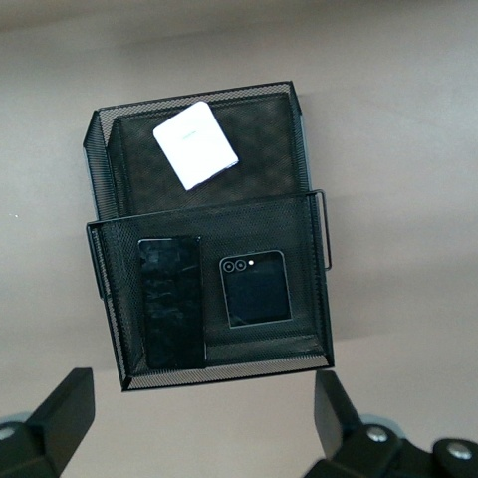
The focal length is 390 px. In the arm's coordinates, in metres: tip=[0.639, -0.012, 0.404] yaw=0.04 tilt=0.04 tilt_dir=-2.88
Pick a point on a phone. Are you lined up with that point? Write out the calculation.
Phone: at (169, 259)
Spot straight below the gripper: (230, 264)
Offset right in the image ≈ -0.068 m
Offset up in the image ≈ 0.006 m
Image right, in the arm's axes = (cos(yaw), sin(yaw)) = (cos(0.04), sin(0.04)) = (0.999, 0.040)
Image up, in the arm's axes = (-sin(yaw), cos(yaw)) = (-0.040, 0.999)
Move = offset right · image right + offset up · image up = -0.068 · (0.999, 0.040) + 0.006 · (-0.040, 0.999) = (-0.068, 0.003) m
Target = tip + move = (0.639, -0.012) + (-0.068, 0.003) = (0.571, -0.009) m
Length of the move = √((-0.068)² + 0.003²) = 0.068 m
Lined up (within 0.02 m)? 0.068 ≥ 0.02, so no
